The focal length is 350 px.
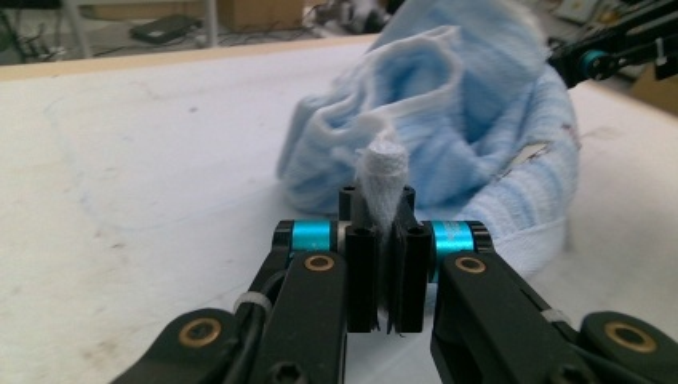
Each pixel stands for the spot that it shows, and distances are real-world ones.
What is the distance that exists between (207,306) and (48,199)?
118 millimetres

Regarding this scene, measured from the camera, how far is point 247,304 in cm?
6.6

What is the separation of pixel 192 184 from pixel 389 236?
17.1 cm

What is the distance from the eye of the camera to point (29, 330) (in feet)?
0.46

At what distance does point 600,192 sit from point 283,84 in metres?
0.30

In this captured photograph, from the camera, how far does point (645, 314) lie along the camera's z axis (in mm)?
196

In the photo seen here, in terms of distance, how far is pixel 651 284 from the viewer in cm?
21.6

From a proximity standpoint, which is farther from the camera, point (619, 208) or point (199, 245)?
point (619, 208)

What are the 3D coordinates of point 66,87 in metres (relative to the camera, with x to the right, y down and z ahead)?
(-0.223, -0.086, 0.281)

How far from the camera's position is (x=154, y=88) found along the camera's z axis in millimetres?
302

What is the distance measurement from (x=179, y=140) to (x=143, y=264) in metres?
0.11

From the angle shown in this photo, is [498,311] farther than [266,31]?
No

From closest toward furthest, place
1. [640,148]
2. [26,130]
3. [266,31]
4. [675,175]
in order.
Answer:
[26,130]
[675,175]
[640,148]
[266,31]

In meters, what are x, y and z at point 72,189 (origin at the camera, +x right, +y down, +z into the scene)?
(-0.156, -0.001, 0.202)

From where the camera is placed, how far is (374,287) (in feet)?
0.27

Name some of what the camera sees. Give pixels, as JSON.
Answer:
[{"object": "towel", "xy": [470, 151]}]

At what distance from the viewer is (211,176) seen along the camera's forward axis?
0.23m

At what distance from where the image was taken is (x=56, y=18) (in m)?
1.71
